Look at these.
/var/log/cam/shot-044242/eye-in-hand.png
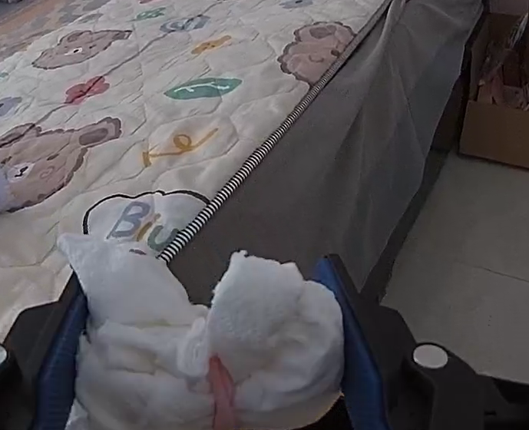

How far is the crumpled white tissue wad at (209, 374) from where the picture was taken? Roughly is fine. 10 cm.
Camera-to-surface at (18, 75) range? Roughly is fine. 85 cm.
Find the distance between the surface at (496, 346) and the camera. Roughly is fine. 83 cm.
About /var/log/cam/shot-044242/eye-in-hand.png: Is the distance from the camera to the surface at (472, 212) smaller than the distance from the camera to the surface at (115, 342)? No.
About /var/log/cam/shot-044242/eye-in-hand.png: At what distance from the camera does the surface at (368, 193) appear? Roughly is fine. 67 cm.
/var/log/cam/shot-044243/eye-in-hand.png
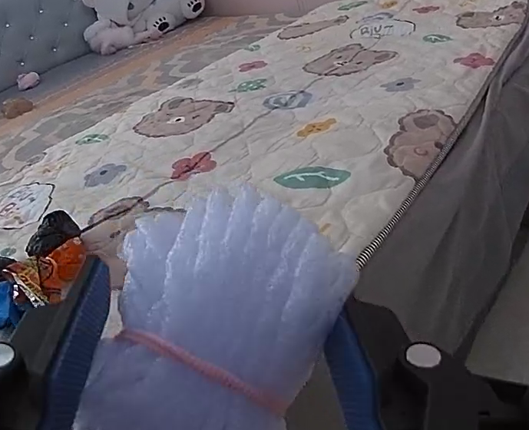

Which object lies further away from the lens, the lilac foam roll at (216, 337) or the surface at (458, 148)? The surface at (458, 148).
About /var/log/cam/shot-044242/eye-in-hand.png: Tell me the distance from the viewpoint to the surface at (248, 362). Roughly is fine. 10 cm.
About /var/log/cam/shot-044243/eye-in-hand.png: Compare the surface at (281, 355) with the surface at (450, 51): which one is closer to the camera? The surface at (281, 355).
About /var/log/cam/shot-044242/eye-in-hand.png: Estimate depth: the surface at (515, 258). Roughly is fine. 97 cm.
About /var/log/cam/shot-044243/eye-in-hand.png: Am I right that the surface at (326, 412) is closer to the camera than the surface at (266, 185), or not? Yes.
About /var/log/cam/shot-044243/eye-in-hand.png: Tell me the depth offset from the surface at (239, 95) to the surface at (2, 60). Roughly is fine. 98 cm.
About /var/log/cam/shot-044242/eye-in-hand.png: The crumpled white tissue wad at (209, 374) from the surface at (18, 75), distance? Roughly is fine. 96 cm.
